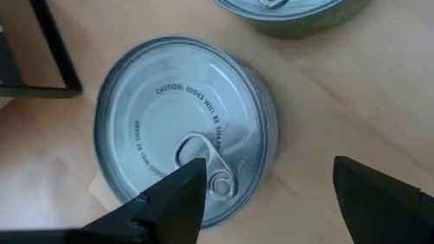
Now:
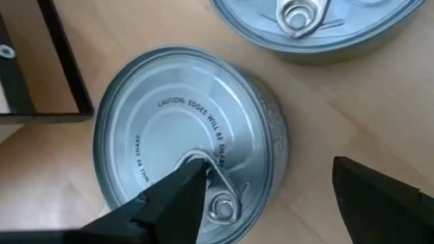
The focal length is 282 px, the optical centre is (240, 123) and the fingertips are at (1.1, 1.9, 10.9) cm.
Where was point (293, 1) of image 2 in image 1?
out of view
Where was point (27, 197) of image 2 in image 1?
[15, 173]
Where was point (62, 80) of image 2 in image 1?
[49, 56]
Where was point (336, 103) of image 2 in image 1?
[315, 76]
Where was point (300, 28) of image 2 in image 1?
out of view
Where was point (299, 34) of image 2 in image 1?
[274, 4]
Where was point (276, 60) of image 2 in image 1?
[255, 34]
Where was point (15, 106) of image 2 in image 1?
[4, 78]
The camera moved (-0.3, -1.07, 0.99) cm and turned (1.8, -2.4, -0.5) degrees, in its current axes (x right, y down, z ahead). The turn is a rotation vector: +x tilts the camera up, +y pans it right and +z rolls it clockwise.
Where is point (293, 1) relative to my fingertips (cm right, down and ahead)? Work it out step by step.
Same point in image 1: out of view, so can't triangulate
Depth ≈ 9.7 cm
Right of the camera = (x - centre x) × depth / focal length = (293 - 240) × 9.7 / 282 = 1.8 cm
Down from the camera = (y - centre y) × depth / focal length = (1 - 123) × 9.7 / 282 = -4.2 cm
Offset = (right, down, depth) - fingertips = (1.8, -4.2, 9.7) - (1.1, 1.9, 10.9) = (0.7, -6.1, -1.2) cm
Between the fingers? no
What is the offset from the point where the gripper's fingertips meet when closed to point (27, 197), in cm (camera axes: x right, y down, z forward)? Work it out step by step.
Same point in image 1: (15, 173)
Lens distortion: small
With the camera's turn undone = (15, 173) rotated by (-1.8, 2.4, 0.5) degrees = (32, 179)
Parallax in y = 179 - 197 = -18 px
Pixels from centre = 179 - 123 = 56 px
Depth = (focal length × move down - pixels from centre × move ahead) / parallax = (282 × (-1.07) - 56 × 0.99) / (-18) = (-301.74 - 55.44) / (-18) = -357.18 / (-18) = 19.8 cm
Right of the camera ≈ -15.2 cm
Down from the camera ≈ 5.2 cm
Offset = (right, down, depth) - fingertips = (-15.2, 5.2, 19.8) - (1.1, 1.9, 10.9) = (-16.3, 3.3, 8.9) cm
Between the fingers? no
